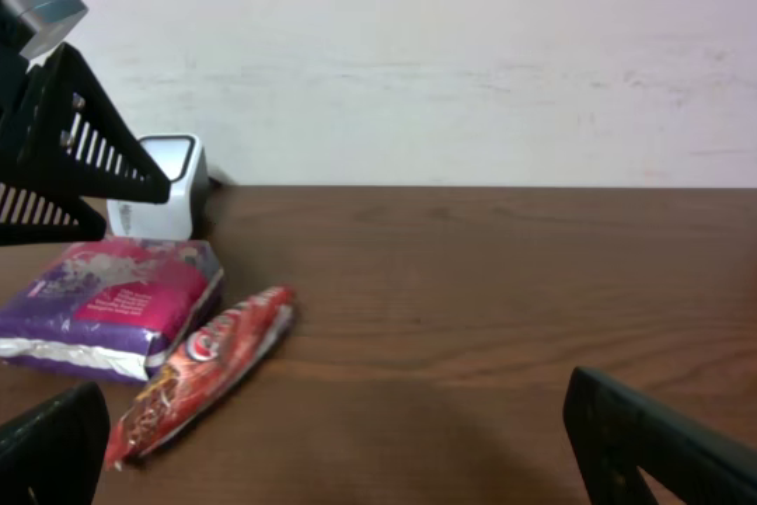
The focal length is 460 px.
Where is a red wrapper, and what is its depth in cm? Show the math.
Position in the image: (208, 364)
Edge pixels: (175, 351), (215, 398)
Size in the image = √((215 - 175)² + (398 - 351)²) = 62 px
Physical size ≈ 3.9 cm
Distance = focal length · physical size / size in the image = 460 · 3.9 / 62 = 28.9 cm
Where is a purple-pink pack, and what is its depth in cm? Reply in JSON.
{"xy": [126, 293], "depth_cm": 31.3}
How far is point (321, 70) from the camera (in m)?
0.537
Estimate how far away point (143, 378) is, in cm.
30.0
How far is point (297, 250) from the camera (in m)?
0.473
